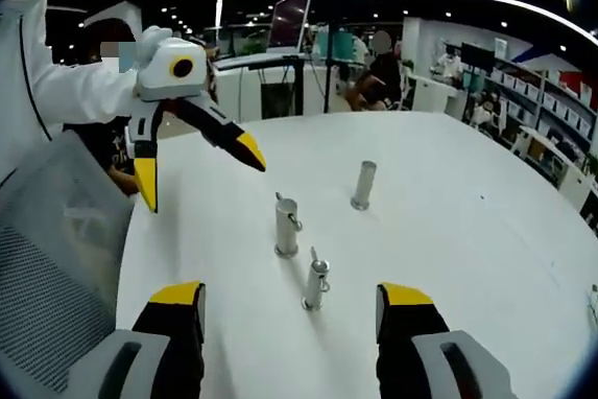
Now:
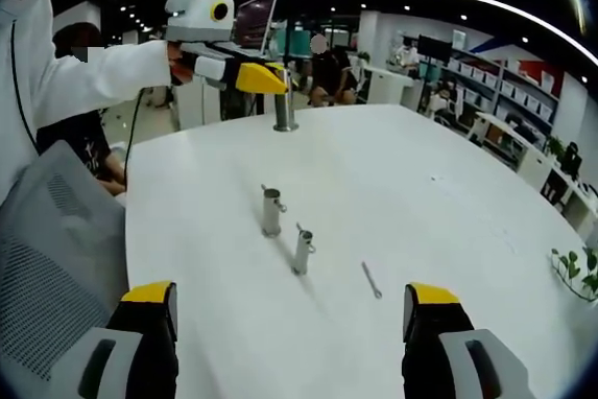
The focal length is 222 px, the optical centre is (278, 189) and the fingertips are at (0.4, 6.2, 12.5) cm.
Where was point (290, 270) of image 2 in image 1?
[301, 302]
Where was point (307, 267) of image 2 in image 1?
[320, 304]
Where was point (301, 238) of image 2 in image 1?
[313, 271]
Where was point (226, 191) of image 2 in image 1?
[243, 197]
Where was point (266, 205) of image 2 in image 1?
[279, 219]
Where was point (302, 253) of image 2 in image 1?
[314, 287]
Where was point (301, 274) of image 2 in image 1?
[312, 309]
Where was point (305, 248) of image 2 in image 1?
[317, 283]
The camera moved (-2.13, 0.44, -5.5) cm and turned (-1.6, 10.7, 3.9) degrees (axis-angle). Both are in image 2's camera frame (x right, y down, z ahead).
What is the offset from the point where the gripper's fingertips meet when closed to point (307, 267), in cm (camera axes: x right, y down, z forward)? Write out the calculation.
Match in image 1: (320, 304)
Lens distortion: too large to triangulate
Depth ≈ 23.7 cm
Right of the camera ≈ 3.2 cm
Down from the camera ≈ 8.8 cm
Offset = (right, down, depth) - fingertips = (3.2, 8.8, 23.7) - (0.4, 6.2, 12.5) = (2.8, 2.6, 11.2) cm
Would the fingertips close on that exact spot? no
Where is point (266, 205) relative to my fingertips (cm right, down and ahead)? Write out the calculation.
Match in image 1: (279, 219)
Lens distortion: small
With the camera's turn undone = (279, 219) rotated by (1.6, -10.7, -3.9) degrees = (239, 214)
Disparity in x = 239 - 266 = -27 px
Pixels from centre = 239 - 278 = -39 px
Depth = (focal length · move right - pixels from centre · move ahead) / disparity = (222 · (-2.13) - (-39) · (-5.5)) / (-27) = (-472.86 - 214.5) / (-27) = -687.36 / (-27) = 25.5 cm
Right of the camera = (x - centre x) · depth / focal length = (266 - 278) · 25.5 / 222 = -1.4 cm
Down from the camera = (y - centre y) · depth / focal length = (205 - 189) · 25.5 / 222 = 1.8 cm
Offset = (right, down, depth) - fingertips = (-1.4, 1.8, 25.5) - (0.4, 6.2, 12.5) = (-1.8, -4.4, 13.0) cm
Would the fingertips close on that exact spot? no
